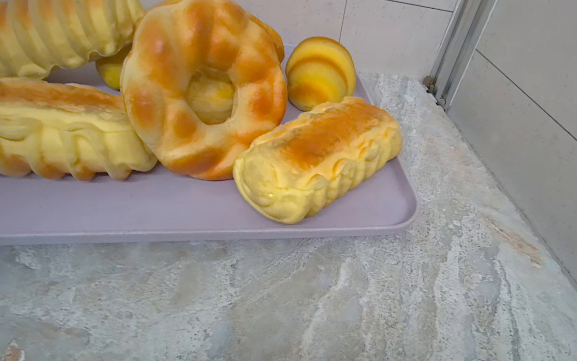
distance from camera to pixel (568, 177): 30 centimetres
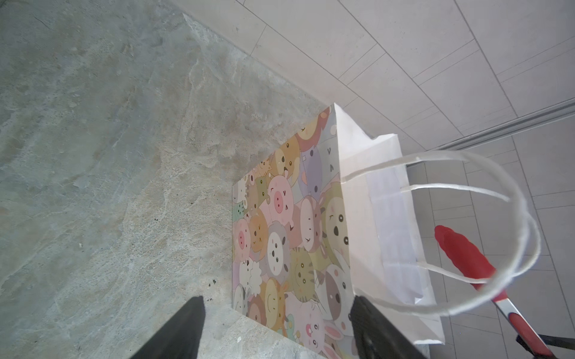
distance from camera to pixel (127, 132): 32 centimetres
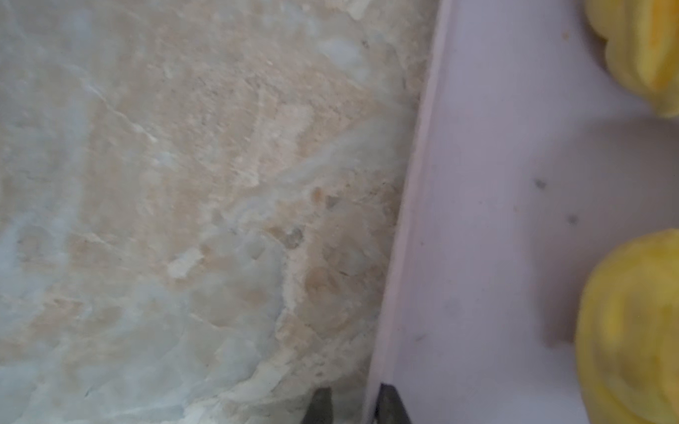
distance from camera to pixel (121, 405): 10 centimetres
